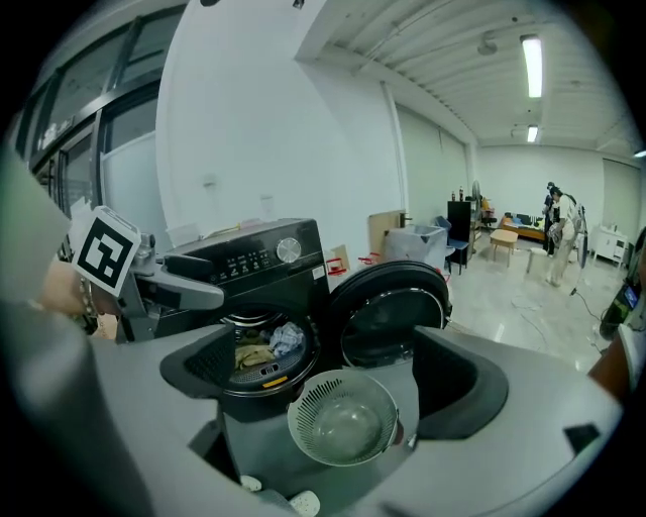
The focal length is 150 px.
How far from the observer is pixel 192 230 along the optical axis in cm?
57.5

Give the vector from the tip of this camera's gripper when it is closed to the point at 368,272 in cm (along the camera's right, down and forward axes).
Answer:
(13.2, -0.9, 28.7)

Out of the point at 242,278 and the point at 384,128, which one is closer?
the point at 242,278

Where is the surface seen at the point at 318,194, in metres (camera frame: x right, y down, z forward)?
(-0.030, -0.518, 1.232)

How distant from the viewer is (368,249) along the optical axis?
158.4cm

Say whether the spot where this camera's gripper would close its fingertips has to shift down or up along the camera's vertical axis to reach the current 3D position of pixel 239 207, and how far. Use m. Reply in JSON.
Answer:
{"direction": "up", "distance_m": 0.403}

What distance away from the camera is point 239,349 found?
574mm

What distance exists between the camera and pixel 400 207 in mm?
1686

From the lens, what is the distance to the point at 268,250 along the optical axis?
0.368m

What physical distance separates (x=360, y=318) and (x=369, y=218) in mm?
1306

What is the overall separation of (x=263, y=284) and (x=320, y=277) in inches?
6.60

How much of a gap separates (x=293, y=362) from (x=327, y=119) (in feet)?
5.698

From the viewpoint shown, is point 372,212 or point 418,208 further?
point 418,208

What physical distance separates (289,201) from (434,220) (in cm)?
251.7

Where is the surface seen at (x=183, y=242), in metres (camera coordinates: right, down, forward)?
(-0.640, -0.059, 0.556)

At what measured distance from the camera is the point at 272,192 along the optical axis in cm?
107.3

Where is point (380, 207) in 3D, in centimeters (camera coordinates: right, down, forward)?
(62.8, -52.2, 154.7)

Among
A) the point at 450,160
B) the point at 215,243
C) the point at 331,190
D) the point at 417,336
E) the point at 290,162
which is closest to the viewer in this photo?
the point at 417,336

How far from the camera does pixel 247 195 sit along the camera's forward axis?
1.003 meters

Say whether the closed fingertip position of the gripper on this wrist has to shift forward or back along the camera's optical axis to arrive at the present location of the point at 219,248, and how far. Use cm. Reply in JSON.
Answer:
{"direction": "forward", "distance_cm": 20.7}

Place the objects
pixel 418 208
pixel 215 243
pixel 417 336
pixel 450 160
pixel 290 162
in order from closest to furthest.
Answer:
pixel 417 336 < pixel 215 243 < pixel 290 162 < pixel 418 208 < pixel 450 160

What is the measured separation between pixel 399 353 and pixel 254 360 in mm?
580

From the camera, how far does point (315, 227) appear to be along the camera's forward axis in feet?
1.395

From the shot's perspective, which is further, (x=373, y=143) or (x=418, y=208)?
(x=418, y=208)

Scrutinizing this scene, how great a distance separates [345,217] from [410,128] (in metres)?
1.953

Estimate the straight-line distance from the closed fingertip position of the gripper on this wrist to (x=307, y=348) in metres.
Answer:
0.513

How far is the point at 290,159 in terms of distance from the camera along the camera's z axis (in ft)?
3.478
